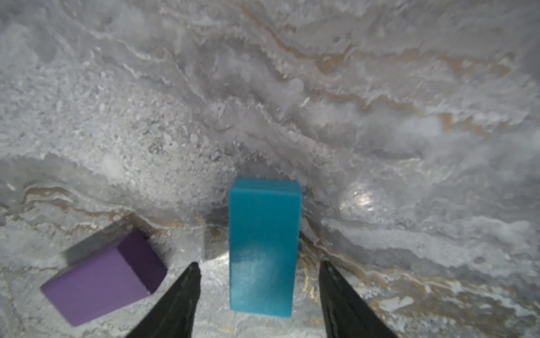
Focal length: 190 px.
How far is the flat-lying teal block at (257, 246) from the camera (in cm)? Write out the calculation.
Actual size ≈ 3.0 cm
Edges: (229, 245), (297, 249)
Size in the image = √((297 - 229)² + (249 - 245)²) = 68 px
Depth = focal length · actual size / size in the image = 190 · 3.0 / 68 = 8.4 cm
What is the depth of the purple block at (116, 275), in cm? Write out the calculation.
Actual size ≈ 6.2 cm
Edges: (57, 310), (156, 252)
Size in the image = √((156 - 57)² + (310 - 252)²) = 115 px
Depth = focal length · actual size / size in the image = 190 · 6.2 / 115 = 10.2 cm
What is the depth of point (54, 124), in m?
0.095
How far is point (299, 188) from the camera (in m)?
0.081
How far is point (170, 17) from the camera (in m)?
0.079
